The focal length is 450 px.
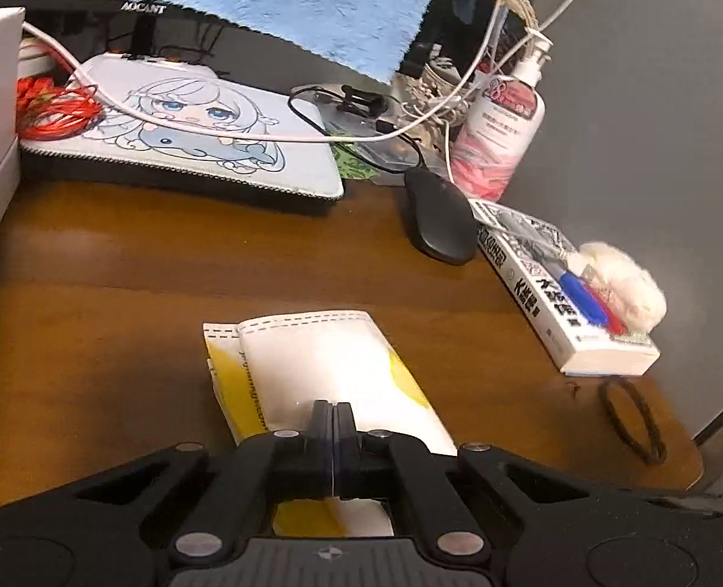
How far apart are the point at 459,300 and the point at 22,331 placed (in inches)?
10.21

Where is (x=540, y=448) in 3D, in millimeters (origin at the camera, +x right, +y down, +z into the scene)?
(99, 83, 219)

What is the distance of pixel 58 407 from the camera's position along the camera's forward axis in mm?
134

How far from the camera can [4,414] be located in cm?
12.0

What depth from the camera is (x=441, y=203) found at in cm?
35.2

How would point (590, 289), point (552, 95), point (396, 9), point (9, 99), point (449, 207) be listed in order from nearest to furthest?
point (9, 99), point (590, 289), point (449, 207), point (396, 9), point (552, 95)

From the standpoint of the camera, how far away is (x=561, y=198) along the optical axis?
0.462 m

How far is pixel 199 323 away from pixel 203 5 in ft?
1.047

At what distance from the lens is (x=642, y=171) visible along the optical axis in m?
0.367

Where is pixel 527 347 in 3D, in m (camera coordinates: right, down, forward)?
(0.113, 0.036, 0.288)

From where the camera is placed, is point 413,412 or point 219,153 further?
point 219,153

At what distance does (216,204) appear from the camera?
277 millimetres

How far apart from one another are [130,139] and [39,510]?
0.804 ft

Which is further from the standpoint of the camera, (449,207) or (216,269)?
(449,207)

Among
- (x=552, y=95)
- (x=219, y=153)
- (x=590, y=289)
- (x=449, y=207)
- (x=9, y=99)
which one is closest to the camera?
(x=9, y=99)

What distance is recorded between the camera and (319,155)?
31.3 centimetres

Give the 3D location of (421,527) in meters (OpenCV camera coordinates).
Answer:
(0.010, 0.037, 0.064)

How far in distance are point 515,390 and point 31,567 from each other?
0.819ft

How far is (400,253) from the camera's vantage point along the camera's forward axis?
31.9cm

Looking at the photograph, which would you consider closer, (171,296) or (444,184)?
(171,296)

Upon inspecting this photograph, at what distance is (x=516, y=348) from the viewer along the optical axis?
11.14 inches

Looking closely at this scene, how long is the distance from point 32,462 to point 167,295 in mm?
105

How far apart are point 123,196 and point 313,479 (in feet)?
0.747
